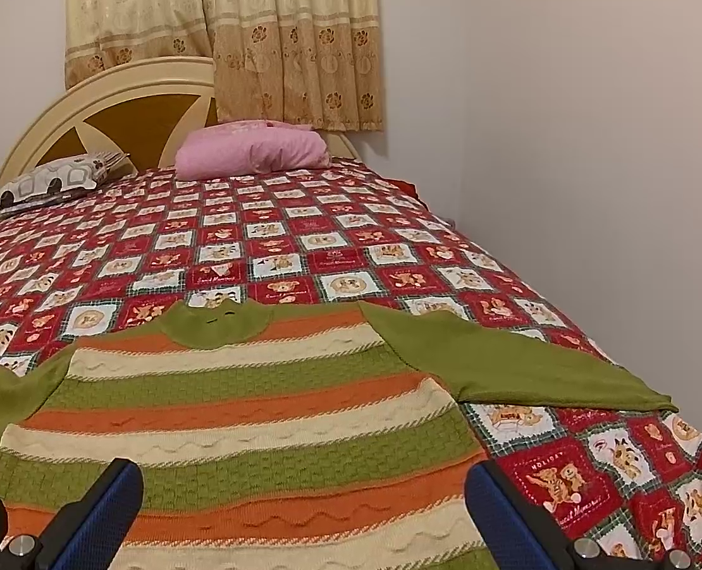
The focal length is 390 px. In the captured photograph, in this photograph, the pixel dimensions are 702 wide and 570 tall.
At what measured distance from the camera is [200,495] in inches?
8.84

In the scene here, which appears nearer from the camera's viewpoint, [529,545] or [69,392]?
[529,545]

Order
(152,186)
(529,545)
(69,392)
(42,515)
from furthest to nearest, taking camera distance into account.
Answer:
(152,186), (69,392), (42,515), (529,545)

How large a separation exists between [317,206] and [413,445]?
710mm

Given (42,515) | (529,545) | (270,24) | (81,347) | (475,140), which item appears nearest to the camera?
(529,545)

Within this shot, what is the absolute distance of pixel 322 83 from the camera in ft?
5.38

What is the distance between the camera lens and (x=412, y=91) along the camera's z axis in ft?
6.03

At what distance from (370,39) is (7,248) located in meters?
1.74

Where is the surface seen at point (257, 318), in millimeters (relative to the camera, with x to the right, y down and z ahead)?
(-111, 39, 454)

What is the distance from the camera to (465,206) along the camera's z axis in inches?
83.73

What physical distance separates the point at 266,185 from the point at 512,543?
1.17 metres

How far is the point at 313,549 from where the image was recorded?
0.646 ft

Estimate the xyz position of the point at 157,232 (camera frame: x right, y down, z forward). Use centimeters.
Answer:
(-40.4, -12.3, 74.8)

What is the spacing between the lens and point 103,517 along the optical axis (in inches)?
2.75

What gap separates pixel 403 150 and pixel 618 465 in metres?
1.91

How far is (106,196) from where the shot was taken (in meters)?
1.16

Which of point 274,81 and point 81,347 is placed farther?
point 274,81

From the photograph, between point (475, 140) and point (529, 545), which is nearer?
point (529, 545)

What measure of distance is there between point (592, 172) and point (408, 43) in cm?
111.4

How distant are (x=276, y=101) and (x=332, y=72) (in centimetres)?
30.3

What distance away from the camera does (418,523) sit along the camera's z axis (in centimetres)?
21.3

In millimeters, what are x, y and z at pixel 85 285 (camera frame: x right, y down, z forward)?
(-438, -15, 540)

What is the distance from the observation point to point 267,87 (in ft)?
5.17
